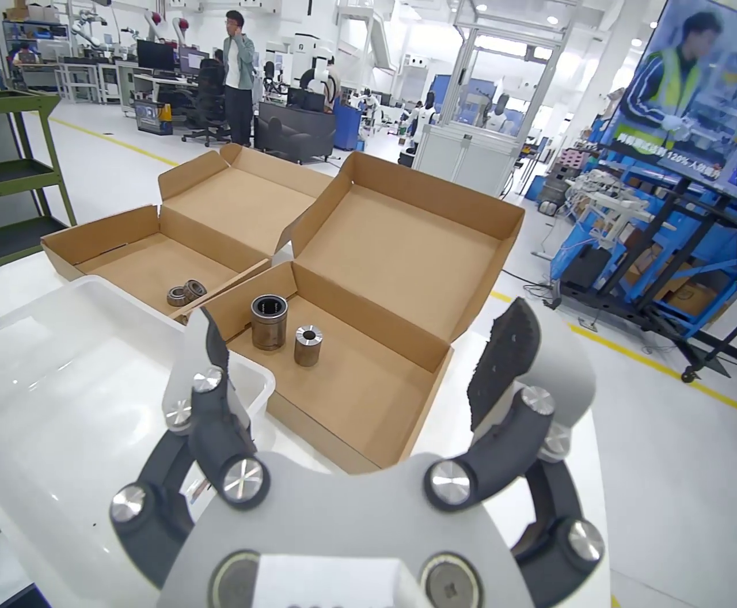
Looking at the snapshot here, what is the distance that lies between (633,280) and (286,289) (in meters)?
2.77

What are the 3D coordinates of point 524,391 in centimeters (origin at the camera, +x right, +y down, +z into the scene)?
(4.7, 2.8, 7.5)

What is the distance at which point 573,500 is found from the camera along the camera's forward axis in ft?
0.21

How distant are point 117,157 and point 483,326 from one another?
3.46 metres

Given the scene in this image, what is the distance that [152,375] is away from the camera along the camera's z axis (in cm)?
35.5

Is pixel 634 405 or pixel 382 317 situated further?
pixel 634 405

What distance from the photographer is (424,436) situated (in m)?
0.36

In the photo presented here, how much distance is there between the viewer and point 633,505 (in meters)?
0.89

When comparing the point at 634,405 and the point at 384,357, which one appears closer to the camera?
the point at 384,357

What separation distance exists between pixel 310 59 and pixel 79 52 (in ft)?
12.47

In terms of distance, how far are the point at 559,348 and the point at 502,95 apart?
3.24 meters

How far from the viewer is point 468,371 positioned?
0.46 meters

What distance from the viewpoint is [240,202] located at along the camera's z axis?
1.970 feet

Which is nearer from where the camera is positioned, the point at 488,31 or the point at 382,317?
the point at 382,317

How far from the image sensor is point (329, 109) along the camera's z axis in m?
3.60

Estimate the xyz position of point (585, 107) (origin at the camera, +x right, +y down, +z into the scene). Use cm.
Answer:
(307.3, -248.6, 340.5)

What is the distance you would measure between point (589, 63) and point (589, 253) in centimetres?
403.8

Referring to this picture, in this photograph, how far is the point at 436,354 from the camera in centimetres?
41.6

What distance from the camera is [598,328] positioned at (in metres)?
1.76

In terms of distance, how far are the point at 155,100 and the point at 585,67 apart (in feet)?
19.44

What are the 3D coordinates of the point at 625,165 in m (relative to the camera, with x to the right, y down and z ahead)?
(2.952, -1.397, 2.767)

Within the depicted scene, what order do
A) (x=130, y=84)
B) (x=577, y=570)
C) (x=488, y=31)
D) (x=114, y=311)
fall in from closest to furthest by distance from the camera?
(x=577, y=570) → (x=114, y=311) → (x=488, y=31) → (x=130, y=84)

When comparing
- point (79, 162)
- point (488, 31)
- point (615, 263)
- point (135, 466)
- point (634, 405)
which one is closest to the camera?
point (135, 466)
